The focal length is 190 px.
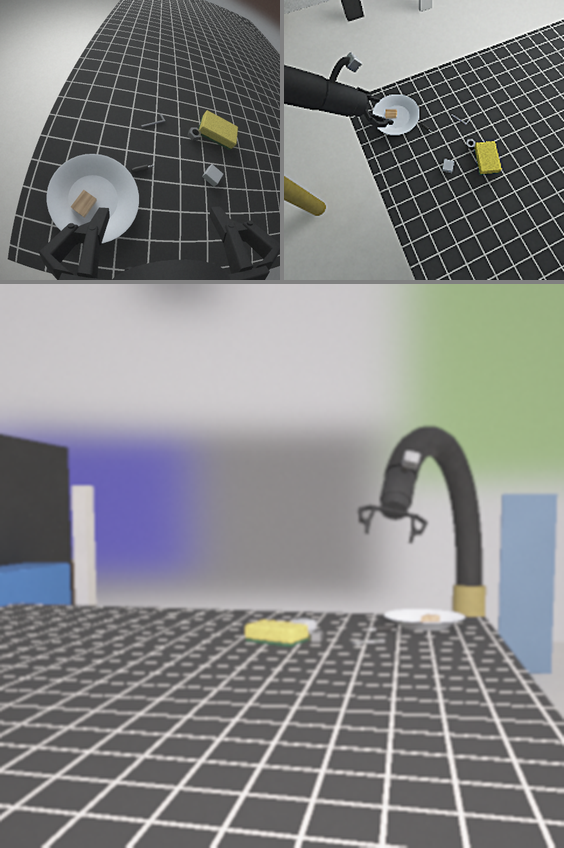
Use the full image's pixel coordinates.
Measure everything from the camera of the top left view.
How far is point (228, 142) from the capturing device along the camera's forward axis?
15.16 inches

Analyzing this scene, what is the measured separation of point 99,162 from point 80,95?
0.181m

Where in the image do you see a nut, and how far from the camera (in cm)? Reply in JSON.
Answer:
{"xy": [195, 132], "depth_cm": 40.6}

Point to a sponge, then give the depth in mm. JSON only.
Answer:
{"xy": [218, 130], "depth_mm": 391}

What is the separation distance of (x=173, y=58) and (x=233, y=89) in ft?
0.728

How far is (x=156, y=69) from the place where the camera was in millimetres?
511

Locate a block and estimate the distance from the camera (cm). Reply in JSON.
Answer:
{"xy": [84, 203], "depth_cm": 27.1}

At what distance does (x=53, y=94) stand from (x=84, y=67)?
4.170ft

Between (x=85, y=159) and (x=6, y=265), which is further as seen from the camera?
(x=6, y=265)

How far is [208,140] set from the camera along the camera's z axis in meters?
0.407

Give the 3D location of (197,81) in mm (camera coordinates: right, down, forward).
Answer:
(169, -175, 519)

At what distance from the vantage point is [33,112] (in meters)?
1.405

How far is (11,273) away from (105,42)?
1365 mm

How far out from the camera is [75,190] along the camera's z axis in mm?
294

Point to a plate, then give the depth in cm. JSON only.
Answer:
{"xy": [100, 185], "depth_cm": 30.8}

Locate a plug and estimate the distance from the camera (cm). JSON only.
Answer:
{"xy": [141, 168], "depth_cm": 33.2}

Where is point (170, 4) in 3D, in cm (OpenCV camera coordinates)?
(17.7, -84.4, 93.7)

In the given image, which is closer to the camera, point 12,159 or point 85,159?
point 85,159

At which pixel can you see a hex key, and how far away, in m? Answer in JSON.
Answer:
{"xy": [154, 123], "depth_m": 0.399}

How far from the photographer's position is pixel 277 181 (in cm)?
38.3

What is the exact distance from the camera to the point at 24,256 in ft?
0.723

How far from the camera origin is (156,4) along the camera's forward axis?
2.880 feet
